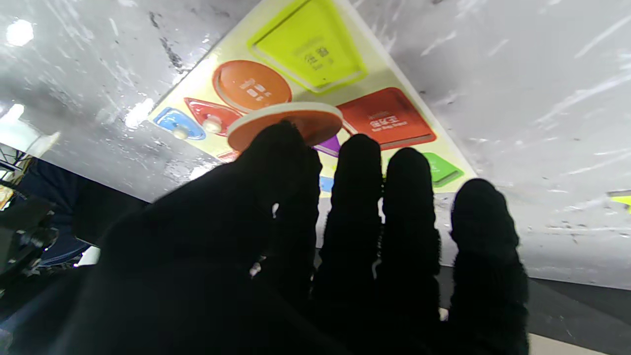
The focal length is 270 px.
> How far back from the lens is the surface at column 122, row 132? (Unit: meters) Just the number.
0.286
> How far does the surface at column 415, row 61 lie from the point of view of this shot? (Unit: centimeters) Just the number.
11.9
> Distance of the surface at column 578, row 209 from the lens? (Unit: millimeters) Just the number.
184
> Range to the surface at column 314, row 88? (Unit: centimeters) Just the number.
14.9
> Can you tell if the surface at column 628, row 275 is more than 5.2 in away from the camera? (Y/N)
Y.
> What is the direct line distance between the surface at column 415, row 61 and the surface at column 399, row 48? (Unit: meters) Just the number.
0.010
